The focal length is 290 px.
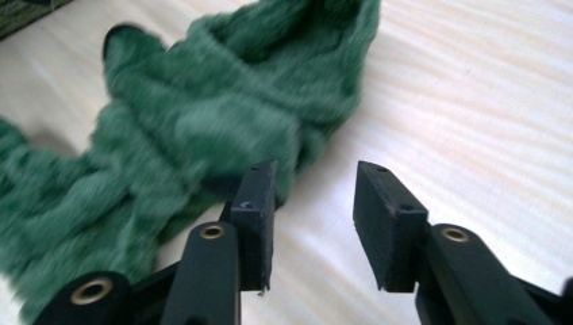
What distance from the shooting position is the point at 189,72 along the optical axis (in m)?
0.165

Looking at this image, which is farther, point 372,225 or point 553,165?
point 553,165

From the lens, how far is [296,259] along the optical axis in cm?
15.3

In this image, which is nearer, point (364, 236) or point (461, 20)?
point (364, 236)

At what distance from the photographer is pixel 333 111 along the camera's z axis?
135 millimetres

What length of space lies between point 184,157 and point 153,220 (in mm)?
36

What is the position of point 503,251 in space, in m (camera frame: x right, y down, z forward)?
(0.108, 0.044, 0.144)

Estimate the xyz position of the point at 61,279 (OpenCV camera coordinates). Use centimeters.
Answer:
(-10.1, 5.3, 13.1)

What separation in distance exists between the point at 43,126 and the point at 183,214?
0.147m

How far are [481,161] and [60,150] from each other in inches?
10.77

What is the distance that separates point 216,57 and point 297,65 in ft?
0.170

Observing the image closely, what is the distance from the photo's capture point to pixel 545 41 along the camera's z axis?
0.667 ft

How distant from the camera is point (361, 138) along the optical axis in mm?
183

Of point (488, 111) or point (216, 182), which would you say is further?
point (488, 111)

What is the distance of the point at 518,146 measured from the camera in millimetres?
169

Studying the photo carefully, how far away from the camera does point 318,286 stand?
146 mm

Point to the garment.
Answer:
(204, 114)

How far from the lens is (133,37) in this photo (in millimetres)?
183
